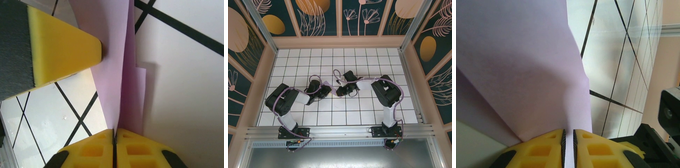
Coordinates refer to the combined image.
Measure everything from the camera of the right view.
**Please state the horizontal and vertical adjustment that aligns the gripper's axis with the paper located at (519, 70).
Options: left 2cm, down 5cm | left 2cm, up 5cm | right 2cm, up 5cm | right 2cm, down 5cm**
left 2cm, up 5cm

